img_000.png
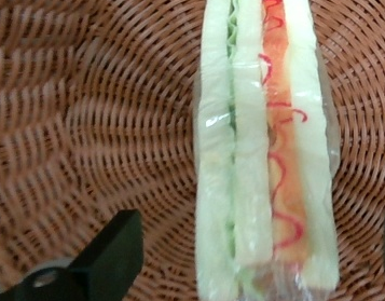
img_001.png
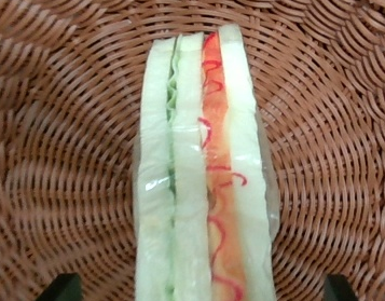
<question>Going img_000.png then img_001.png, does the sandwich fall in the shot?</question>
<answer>yes</answer>
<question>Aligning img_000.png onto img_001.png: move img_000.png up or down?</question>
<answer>down</answer>
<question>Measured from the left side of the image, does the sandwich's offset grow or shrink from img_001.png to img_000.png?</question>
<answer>grow</answer>
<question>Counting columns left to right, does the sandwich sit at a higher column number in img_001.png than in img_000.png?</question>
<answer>no</answer>
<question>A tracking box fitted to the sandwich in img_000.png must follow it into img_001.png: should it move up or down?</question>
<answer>down</answer>
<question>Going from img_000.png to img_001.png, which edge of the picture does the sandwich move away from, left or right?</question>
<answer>right</answer>
